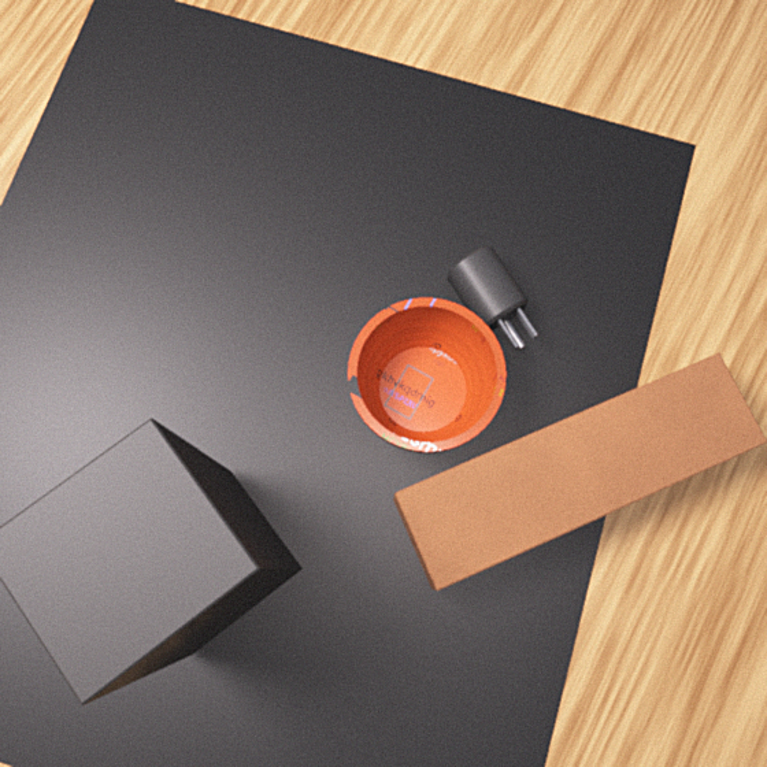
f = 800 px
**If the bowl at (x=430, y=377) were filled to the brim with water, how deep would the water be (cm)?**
4

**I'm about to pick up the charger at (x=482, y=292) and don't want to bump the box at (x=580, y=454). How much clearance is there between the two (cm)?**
5

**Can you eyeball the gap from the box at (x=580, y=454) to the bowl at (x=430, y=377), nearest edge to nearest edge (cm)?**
1

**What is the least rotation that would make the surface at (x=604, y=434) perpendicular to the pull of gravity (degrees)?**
0

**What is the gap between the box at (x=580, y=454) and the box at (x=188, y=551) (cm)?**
6

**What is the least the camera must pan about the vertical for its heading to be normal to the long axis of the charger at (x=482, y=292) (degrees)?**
59

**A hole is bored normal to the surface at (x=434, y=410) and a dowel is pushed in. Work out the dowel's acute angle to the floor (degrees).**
90

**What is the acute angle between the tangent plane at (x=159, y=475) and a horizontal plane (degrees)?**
0

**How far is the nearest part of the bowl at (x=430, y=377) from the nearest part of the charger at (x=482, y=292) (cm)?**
1

